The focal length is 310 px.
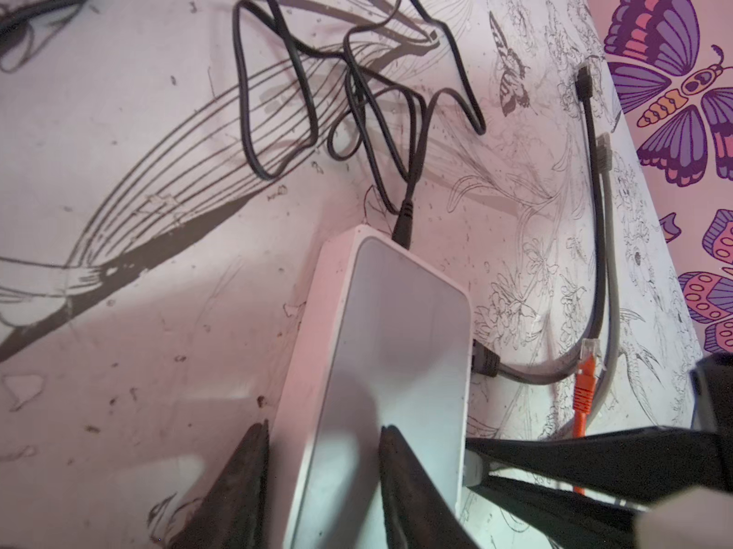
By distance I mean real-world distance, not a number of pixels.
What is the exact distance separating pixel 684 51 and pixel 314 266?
666 mm

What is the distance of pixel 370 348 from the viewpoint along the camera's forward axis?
10.1 centimetres

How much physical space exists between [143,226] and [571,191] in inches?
13.77

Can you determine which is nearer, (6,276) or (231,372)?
(6,276)

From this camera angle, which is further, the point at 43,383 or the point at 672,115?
the point at 672,115

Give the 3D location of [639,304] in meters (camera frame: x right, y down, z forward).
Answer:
(0.298, 0.030, 0.391)

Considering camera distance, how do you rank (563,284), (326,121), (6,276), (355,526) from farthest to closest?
(563,284), (326,121), (355,526), (6,276)

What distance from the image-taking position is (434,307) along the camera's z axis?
124 mm

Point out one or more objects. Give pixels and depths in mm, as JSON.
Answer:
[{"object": "white switch", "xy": [406, 333], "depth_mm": 112}, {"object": "black power lead", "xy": [402, 223], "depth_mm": 144}]

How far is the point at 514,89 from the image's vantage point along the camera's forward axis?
27.3 cm

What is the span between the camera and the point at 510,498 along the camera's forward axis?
0.13 meters

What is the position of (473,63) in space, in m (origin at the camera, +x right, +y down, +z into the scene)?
(0.075, -0.143, 0.234)

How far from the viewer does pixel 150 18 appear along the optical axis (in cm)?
9.1

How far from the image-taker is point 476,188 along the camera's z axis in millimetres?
207

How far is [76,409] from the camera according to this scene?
0.221ft

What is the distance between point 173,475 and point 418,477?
65 mm

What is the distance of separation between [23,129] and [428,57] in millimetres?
201

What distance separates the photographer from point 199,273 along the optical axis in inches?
3.56
